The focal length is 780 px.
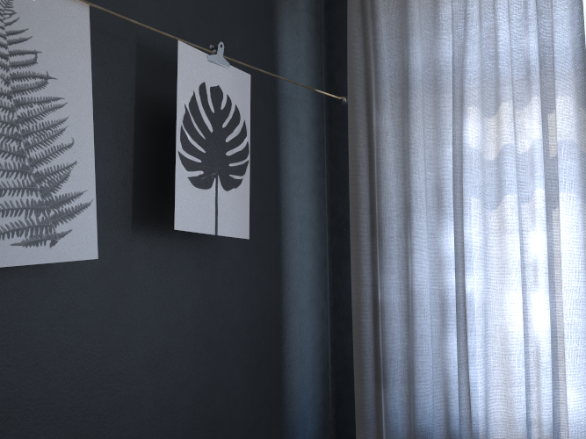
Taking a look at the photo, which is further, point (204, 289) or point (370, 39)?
point (370, 39)

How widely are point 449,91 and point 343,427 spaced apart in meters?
1.46

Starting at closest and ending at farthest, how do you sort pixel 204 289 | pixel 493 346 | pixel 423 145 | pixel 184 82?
1. pixel 184 82
2. pixel 204 289
3. pixel 493 346
4. pixel 423 145

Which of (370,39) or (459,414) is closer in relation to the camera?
(459,414)

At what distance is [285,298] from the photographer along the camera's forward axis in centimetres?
304

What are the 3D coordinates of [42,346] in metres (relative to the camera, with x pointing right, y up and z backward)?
(-0.62, -0.31, -1.98)

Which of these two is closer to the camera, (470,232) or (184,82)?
(184,82)

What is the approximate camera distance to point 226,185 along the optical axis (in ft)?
8.29

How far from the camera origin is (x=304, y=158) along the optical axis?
324cm

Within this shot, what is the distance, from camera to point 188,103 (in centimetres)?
237

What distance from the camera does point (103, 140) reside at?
7.23 ft

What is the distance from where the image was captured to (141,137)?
7.69 ft

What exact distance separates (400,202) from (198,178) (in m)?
0.95

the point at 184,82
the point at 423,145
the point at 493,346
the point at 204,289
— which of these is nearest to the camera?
the point at 184,82

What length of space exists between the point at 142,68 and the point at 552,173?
1.45 meters

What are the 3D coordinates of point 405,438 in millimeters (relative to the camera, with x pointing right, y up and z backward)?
(431, -839, -2958)

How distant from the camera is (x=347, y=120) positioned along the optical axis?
337 cm

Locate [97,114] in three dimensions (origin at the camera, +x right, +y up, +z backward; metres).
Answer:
(-0.54, 0.29, -2.19)

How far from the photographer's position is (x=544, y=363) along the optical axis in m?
2.78

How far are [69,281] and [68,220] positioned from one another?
202 mm

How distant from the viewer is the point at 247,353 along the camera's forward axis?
2781 mm

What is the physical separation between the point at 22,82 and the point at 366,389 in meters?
1.81

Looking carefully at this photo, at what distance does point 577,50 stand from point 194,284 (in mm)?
1580
